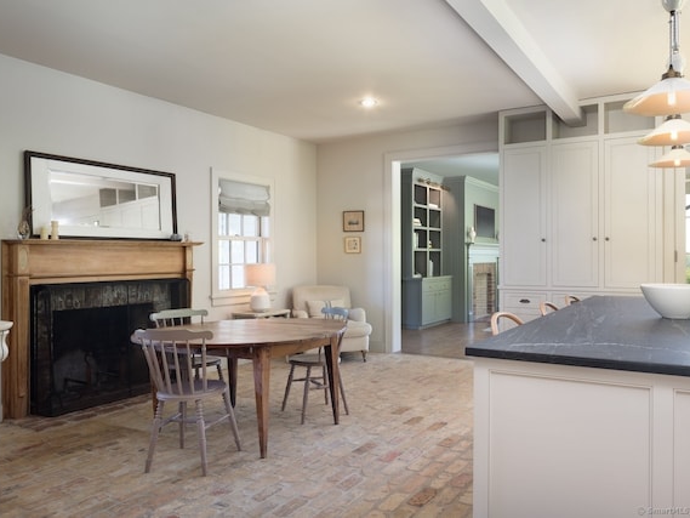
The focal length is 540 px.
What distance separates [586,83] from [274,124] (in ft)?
10.6

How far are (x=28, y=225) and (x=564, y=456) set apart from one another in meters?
3.98

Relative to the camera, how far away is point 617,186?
5054 mm

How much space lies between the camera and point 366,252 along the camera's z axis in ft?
22.6

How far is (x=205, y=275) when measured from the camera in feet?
18.3

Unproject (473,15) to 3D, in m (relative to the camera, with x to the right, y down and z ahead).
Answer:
(0.72, -1.37, 3.01)

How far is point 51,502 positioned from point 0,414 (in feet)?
5.55

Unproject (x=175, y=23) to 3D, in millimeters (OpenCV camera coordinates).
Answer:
(-1091, -1512, 3465)

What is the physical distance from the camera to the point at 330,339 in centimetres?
364

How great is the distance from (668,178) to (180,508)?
4.82 m

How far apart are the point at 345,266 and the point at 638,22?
4.36m

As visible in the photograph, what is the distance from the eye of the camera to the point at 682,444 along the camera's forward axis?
1451 millimetres

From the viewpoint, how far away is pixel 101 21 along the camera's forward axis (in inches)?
135

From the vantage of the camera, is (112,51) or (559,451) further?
(112,51)

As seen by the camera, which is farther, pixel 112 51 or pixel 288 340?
pixel 112 51

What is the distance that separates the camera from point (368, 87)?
476 centimetres

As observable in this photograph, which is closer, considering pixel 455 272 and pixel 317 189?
pixel 317 189

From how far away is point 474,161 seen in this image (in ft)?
28.0

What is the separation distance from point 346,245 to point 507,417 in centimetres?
539

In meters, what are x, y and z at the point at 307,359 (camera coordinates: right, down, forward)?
(-0.28, 0.75, 4.02)

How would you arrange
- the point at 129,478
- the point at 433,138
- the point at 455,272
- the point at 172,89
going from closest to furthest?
the point at 129,478 → the point at 172,89 → the point at 433,138 → the point at 455,272

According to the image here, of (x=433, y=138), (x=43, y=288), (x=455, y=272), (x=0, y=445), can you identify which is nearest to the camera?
(x=0, y=445)

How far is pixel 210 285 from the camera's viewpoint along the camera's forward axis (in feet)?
18.5
